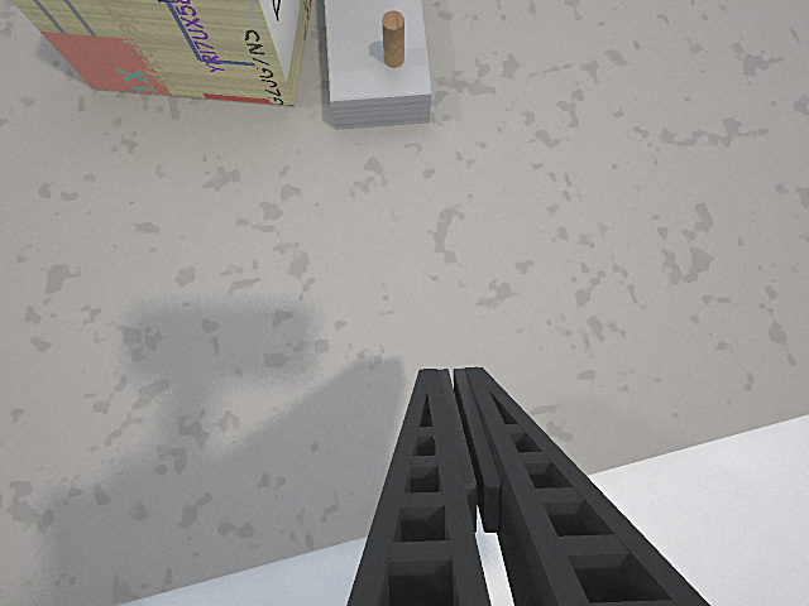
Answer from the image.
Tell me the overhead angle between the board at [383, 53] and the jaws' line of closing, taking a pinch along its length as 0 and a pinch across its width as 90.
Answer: 87°
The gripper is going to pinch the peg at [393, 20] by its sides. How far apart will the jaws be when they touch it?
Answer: 0.7 cm
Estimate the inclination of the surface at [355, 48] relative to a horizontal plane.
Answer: 0°
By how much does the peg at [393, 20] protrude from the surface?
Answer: 1.7 cm
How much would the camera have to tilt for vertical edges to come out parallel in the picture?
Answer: 77°
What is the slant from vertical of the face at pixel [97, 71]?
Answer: 0°
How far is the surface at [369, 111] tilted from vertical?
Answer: 0°
